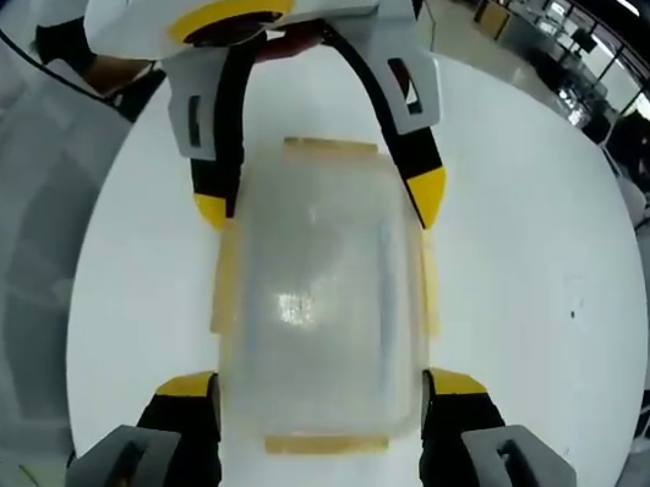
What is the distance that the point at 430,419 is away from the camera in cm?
7.0

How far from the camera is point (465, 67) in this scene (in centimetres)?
38.9

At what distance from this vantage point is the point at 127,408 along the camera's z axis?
0.141 meters

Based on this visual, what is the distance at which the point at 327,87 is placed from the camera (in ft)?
0.957

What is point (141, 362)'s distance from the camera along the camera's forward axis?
0.523ft

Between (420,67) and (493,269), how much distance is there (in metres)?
0.220

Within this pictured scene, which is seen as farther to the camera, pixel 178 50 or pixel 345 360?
pixel 345 360

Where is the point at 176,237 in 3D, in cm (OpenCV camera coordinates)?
(-13.0, -0.6, 20.2)

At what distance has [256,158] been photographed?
0.777ft

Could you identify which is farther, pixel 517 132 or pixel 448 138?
pixel 517 132

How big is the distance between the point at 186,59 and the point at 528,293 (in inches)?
13.54

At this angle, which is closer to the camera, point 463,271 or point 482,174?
point 463,271

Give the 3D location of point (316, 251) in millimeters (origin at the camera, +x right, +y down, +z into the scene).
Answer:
(-6, 6, 184)

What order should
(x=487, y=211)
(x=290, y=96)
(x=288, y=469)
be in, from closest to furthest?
(x=288, y=469) → (x=487, y=211) → (x=290, y=96)

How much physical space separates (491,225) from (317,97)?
251 mm

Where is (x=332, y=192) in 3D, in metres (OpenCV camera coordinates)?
(0.006, -0.039, 0.197)

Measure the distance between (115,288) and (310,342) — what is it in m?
0.184

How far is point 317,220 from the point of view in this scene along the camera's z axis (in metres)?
0.191

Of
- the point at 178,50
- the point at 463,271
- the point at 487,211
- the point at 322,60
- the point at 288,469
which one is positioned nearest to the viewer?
the point at 178,50

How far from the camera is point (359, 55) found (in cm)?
7.8

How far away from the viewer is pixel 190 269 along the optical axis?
0.636 feet

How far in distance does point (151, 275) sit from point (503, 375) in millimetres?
342

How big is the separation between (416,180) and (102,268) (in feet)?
0.893
